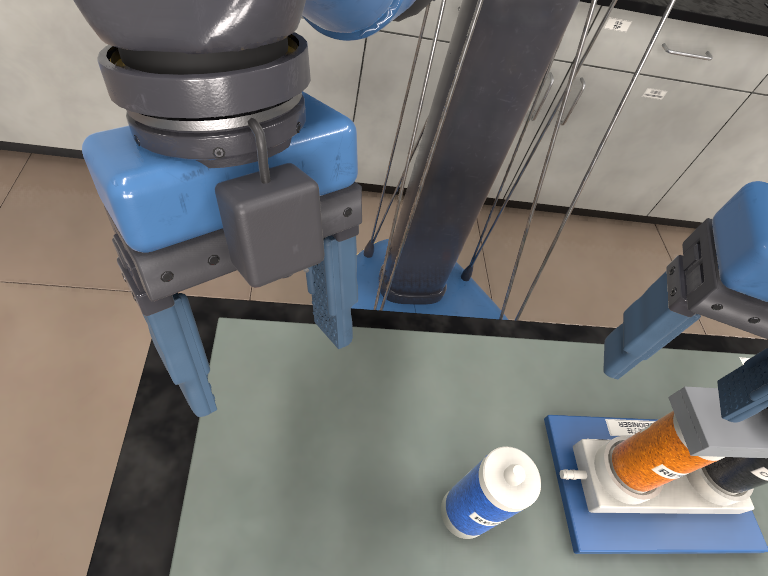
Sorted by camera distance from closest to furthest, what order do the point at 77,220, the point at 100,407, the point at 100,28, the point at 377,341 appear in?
the point at 100,28 → the point at 377,341 → the point at 100,407 → the point at 77,220

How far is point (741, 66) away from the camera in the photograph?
1.489 metres

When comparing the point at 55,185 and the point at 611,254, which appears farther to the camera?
the point at 611,254

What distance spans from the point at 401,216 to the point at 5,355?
110.6 cm

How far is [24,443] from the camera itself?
1.218 m

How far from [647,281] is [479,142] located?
1.332 metres

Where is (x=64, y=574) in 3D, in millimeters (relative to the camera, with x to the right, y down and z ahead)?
(-684, 614, 1084)

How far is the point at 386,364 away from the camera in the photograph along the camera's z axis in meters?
0.547

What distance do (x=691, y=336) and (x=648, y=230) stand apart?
164.1cm

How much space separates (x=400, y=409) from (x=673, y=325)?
0.306 meters

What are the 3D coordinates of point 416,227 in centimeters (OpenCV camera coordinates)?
(7.1, -13.2, 110.6)

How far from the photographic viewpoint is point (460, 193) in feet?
3.359

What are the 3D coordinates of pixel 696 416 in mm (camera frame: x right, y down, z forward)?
(227, 93, 368)

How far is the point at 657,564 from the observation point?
47.5 centimetres

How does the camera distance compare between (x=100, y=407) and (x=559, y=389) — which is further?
(x=100, y=407)

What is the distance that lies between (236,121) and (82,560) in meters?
1.294

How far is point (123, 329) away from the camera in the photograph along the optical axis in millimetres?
1435

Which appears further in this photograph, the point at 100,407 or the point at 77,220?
the point at 77,220

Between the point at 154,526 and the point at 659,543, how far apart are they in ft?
1.490

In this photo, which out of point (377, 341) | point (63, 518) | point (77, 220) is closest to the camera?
point (377, 341)

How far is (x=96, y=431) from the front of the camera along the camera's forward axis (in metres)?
1.263

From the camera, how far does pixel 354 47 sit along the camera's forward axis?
1.408 metres

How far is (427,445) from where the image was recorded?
0.502m
